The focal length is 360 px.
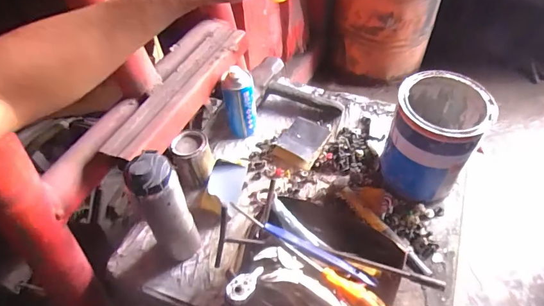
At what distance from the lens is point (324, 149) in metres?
0.815

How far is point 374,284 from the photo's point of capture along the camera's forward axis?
540 mm

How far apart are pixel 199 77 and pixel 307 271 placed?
438 mm

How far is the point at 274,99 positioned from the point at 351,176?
29.6cm

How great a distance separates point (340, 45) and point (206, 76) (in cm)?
117.3

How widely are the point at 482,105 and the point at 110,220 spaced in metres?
0.924

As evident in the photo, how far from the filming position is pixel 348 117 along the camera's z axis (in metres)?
0.888

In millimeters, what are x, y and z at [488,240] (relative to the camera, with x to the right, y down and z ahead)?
(927, 376, 1477)

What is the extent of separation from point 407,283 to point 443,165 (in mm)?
221

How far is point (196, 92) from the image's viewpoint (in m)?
0.719

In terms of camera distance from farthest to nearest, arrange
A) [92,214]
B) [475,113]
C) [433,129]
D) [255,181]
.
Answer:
[92,214]
[255,181]
[475,113]
[433,129]

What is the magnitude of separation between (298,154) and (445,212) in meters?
0.328

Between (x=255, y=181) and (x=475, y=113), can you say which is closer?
(x=475, y=113)

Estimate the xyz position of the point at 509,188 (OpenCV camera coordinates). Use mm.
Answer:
(1117, 166, 1611)

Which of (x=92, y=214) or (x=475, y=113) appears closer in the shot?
(x=475, y=113)

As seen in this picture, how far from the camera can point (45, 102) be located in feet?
1.376

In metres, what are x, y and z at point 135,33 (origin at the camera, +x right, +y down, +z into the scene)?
(-0.150, -0.133, 0.412)

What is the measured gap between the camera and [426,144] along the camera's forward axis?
1.949 feet

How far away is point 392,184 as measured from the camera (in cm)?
73.5

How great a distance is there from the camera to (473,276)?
1.356 metres

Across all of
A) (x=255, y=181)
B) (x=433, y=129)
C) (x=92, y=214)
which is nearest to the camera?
(x=433, y=129)

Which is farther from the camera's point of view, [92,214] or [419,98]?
[92,214]

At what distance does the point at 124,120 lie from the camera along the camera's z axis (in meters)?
0.667
